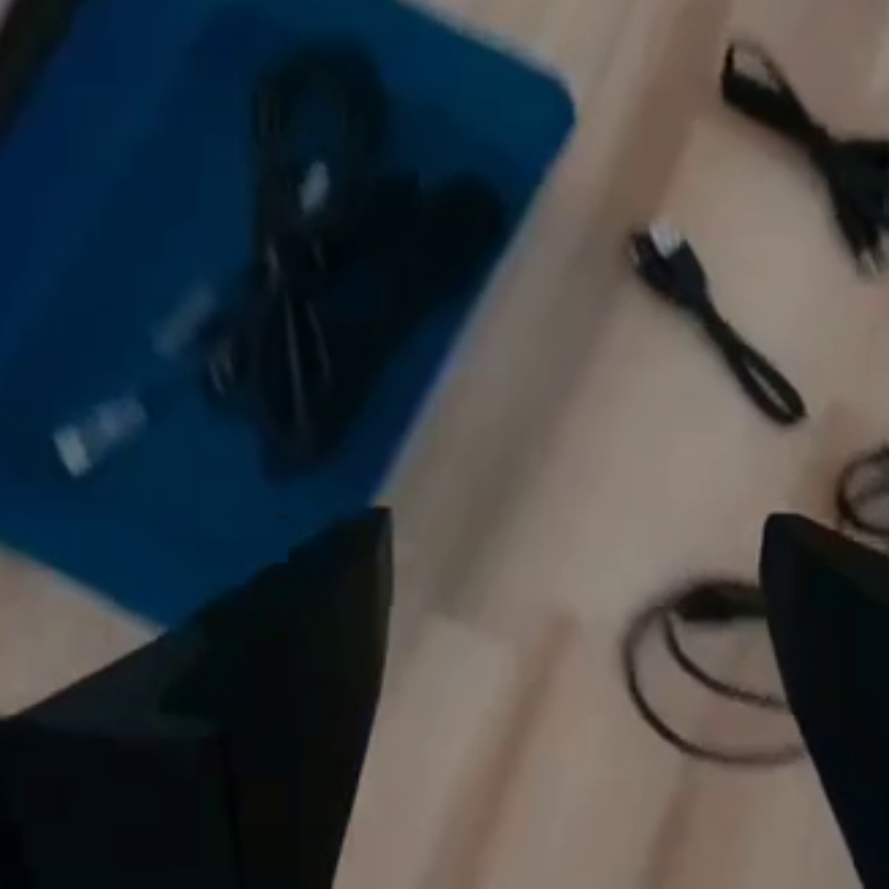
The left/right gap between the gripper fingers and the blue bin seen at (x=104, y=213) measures 19 cm left.
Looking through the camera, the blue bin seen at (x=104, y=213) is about 39 cm away.
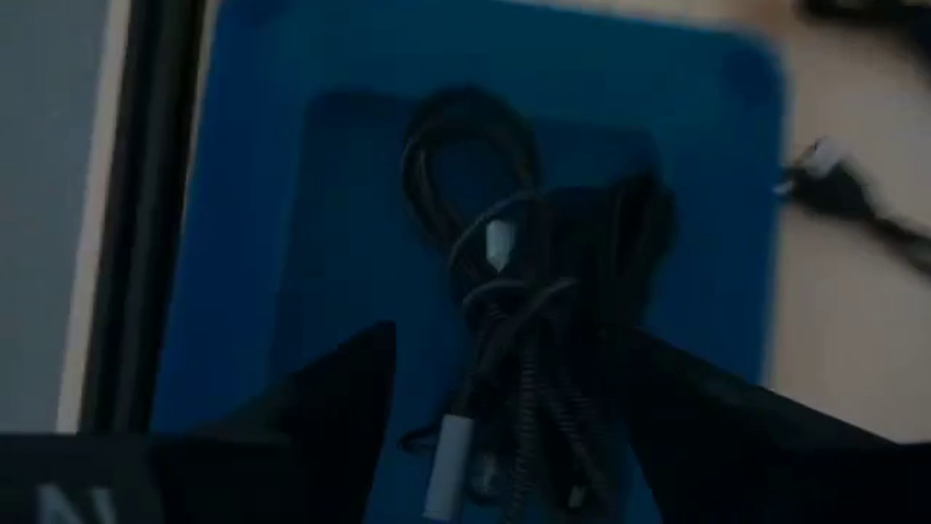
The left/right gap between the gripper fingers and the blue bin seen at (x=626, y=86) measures 5 cm right.
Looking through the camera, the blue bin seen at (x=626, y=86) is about 19 cm away.
